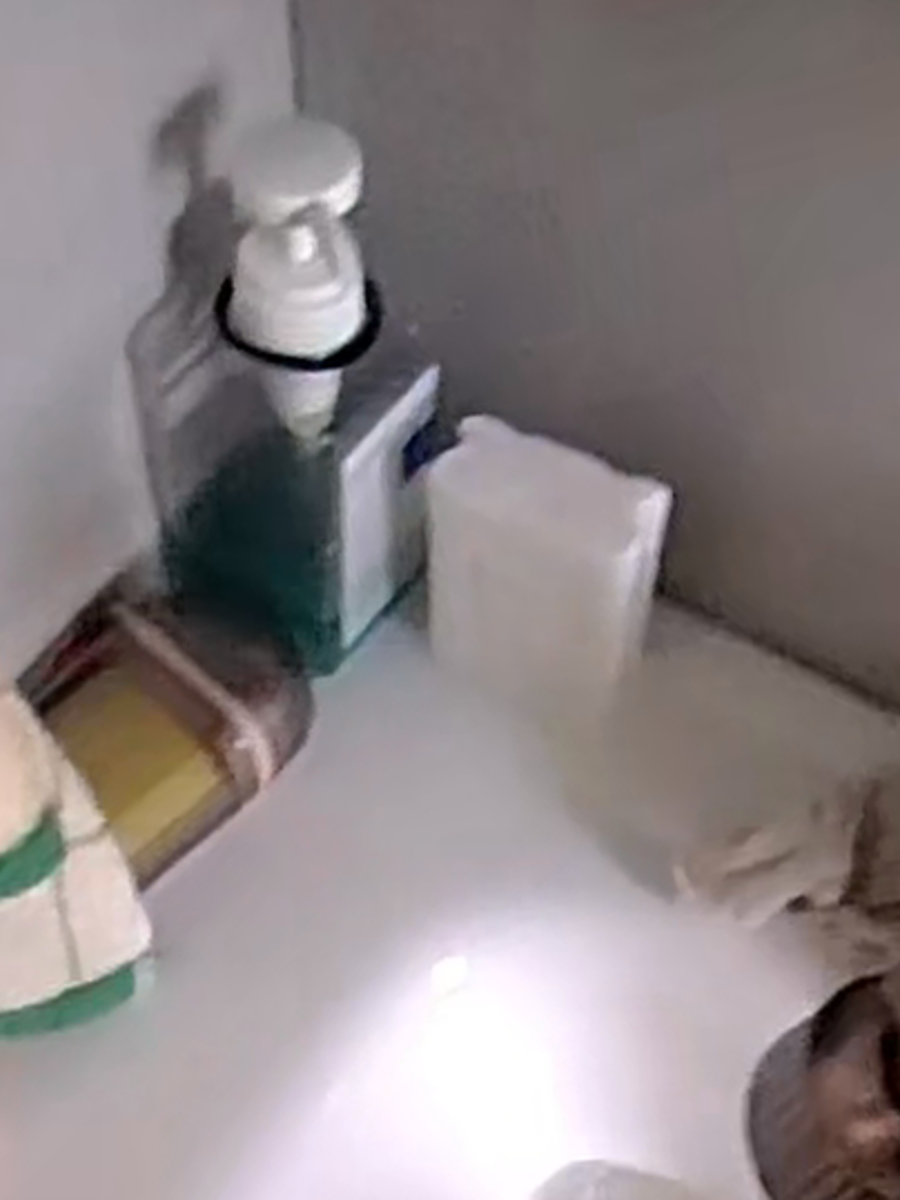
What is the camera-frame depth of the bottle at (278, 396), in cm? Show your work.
Edges: (247, 134), (333, 671)
Real span across the line of sight: about 16.5 cm
Span in pixels = sqrt((333 - 247)^2 + (671 - 134)^2) = 544 px
Focal length: about 1730 px
Depth = focal length * real span / span in pixels = 1730 * 16.5 / 544 = 52.5 cm
